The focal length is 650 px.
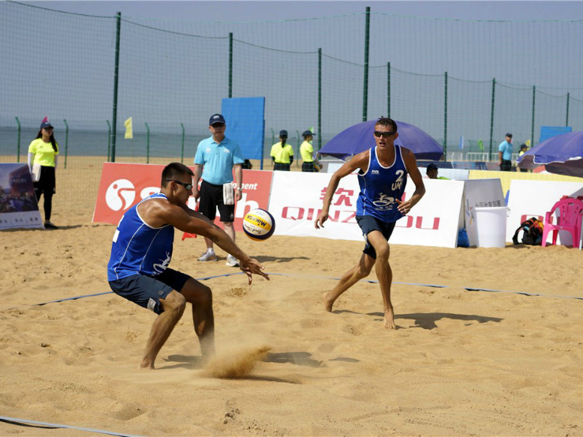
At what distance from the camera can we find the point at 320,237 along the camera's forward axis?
11140mm

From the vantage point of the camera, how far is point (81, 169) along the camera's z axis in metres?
27.1

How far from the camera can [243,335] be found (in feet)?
17.2

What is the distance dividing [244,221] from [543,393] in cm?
291

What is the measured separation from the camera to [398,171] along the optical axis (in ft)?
18.9

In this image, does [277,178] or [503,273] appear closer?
[503,273]

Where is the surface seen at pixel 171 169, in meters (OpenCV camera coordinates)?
(-0.79, -0.32, 4.29)

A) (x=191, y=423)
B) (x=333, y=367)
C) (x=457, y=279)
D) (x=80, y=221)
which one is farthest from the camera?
(x=80, y=221)

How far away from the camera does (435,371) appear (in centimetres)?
438

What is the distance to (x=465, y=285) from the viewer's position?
299 inches

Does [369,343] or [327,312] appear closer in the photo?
[369,343]

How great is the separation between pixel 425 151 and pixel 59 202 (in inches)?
352

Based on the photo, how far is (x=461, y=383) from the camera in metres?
4.09

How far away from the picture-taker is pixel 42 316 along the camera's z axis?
5775mm

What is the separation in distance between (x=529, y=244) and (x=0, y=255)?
8198 mm

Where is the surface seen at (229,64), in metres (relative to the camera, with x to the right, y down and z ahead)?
(-1.38, -3.47, 14.71)

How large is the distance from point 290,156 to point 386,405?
1294 cm

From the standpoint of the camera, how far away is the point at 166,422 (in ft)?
10.7

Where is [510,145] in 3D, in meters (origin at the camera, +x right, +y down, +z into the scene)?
(6.89, -2.30, 20.64)

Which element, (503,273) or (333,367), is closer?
(333,367)

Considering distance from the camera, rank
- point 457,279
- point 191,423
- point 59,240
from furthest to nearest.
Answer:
point 59,240, point 457,279, point 191,423

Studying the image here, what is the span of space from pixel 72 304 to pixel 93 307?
25 centimetres

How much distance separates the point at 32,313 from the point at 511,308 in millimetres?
4555
